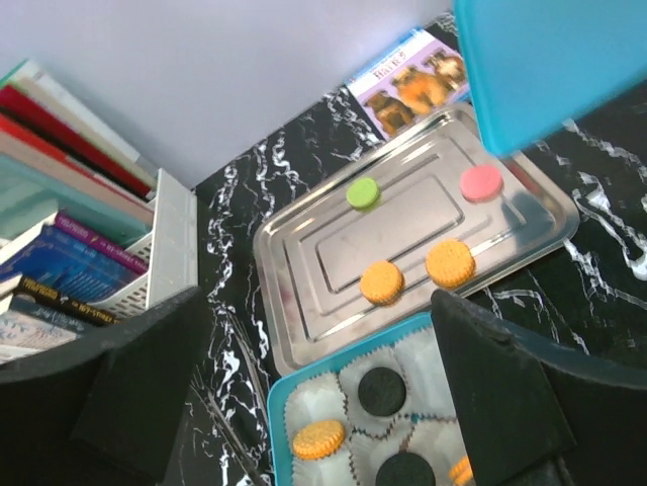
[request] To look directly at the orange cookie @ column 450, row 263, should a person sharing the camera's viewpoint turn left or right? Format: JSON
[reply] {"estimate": "right"}
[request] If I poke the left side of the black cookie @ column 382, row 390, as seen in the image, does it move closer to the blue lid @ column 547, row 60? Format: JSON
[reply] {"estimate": "yes"}
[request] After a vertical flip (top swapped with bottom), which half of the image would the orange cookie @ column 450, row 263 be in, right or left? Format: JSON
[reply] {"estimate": "right"}
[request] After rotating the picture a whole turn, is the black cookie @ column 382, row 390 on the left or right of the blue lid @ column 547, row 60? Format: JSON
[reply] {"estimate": "left"}
